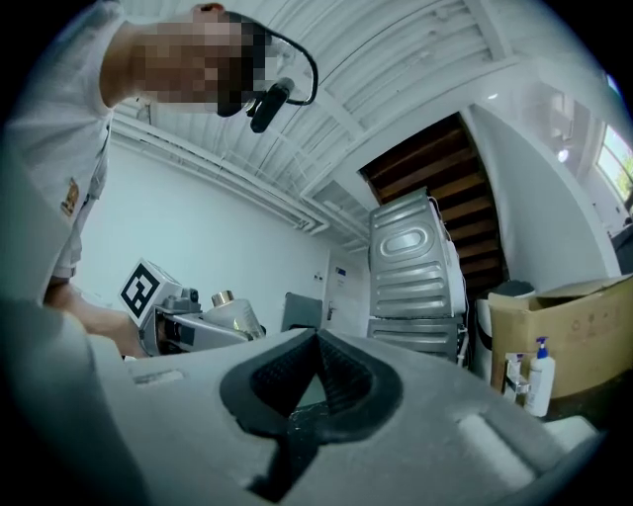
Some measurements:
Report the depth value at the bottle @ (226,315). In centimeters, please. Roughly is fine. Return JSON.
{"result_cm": 15}
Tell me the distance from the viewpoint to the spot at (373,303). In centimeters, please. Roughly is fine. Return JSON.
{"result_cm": 88}
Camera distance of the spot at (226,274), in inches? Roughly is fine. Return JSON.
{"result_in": 66}
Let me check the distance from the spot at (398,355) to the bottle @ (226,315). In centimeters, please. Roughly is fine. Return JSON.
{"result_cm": 17}
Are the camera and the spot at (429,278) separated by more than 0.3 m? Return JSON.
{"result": true}
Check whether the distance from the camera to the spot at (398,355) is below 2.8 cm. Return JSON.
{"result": false}
